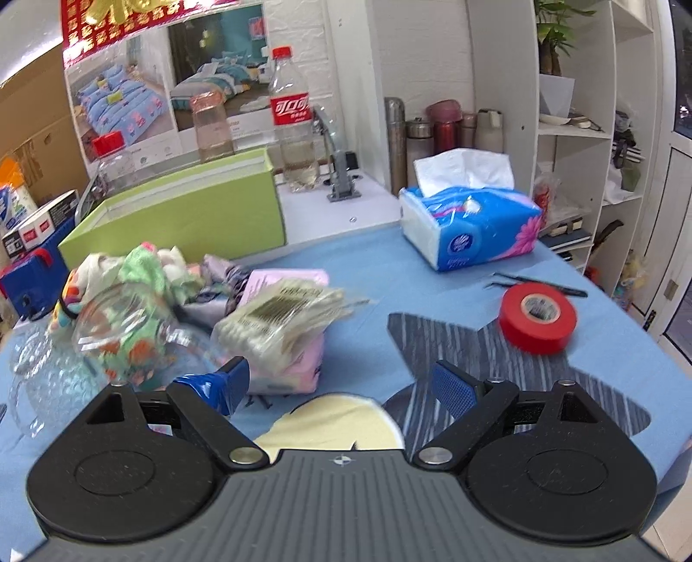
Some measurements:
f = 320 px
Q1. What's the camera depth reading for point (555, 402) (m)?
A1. 0.070 m

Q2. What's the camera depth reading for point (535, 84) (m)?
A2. 0.431 m

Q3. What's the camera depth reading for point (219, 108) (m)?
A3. 0.408 m

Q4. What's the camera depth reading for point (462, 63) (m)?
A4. 0.562 m

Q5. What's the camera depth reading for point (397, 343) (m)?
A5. 0.244 m

